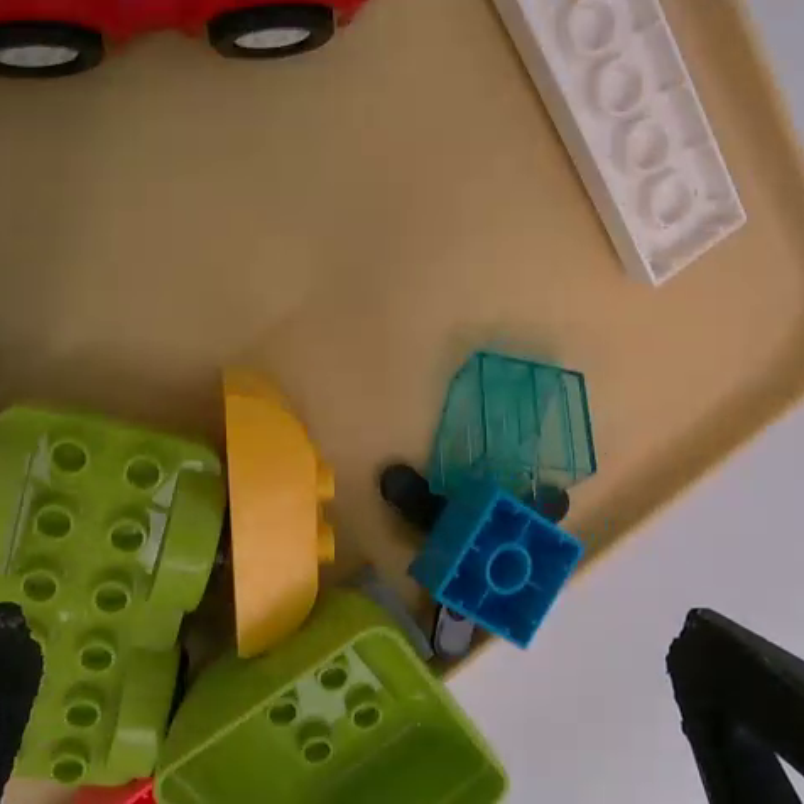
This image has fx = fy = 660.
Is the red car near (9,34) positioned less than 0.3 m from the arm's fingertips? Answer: Yes.
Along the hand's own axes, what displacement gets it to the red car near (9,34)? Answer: 0.065 m left, 0.081 m up, 0.073 m forward.
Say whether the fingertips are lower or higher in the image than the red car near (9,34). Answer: Lower.
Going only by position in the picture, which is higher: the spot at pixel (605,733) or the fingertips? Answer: The fingertips.
